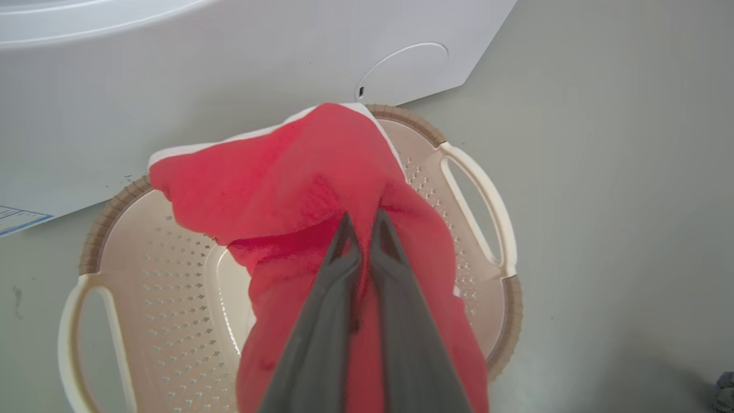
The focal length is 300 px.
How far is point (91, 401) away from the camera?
18.0 cm

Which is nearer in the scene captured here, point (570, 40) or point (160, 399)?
point (160, 399)

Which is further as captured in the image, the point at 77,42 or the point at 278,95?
the point at 278,95

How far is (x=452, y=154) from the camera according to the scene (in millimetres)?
244

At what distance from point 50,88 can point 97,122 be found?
0.152ft

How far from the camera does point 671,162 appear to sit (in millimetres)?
434

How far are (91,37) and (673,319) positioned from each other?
0.66 metres

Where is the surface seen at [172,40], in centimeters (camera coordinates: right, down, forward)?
(-12.7, -10.8, 19.0)

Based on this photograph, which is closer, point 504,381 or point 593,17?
point 504,381

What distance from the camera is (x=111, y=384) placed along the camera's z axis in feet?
1.06

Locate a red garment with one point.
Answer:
[290,171]

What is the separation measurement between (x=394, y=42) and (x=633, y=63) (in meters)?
0.49

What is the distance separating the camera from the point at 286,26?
0.21 metres

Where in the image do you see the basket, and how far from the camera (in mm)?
(111, 211), 226 mm

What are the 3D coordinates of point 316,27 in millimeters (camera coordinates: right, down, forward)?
(-38, -135, 221)

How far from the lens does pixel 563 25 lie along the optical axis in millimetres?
499

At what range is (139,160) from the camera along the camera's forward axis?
0.30 metres

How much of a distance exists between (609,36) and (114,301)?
2.538 ft

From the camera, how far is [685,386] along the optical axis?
358 mm
